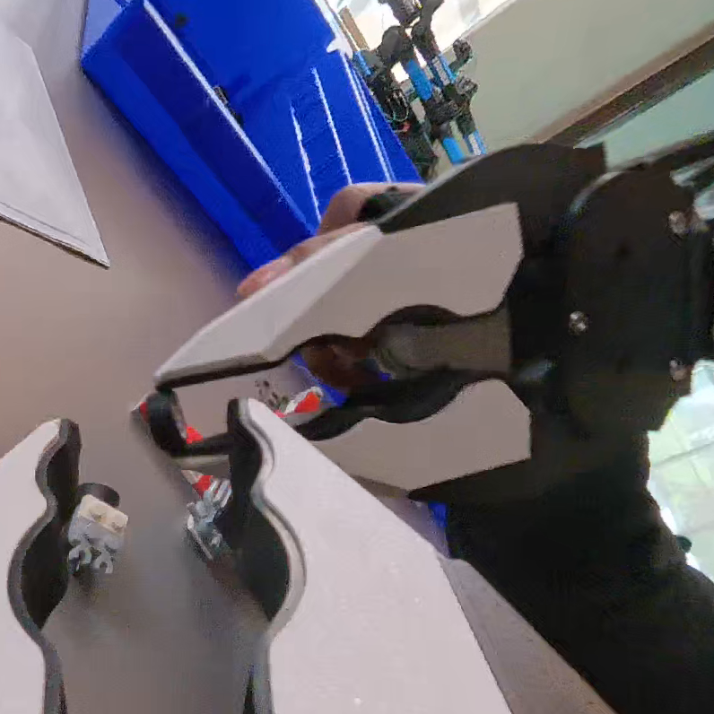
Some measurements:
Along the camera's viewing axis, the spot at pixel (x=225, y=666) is 0.25 m out.
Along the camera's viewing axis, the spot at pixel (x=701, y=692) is 0.34 m out.
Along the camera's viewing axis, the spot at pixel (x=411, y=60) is 2.55 m out.
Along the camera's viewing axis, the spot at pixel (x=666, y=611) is 0.34 m out.
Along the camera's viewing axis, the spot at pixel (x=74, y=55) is 0.42 m out.
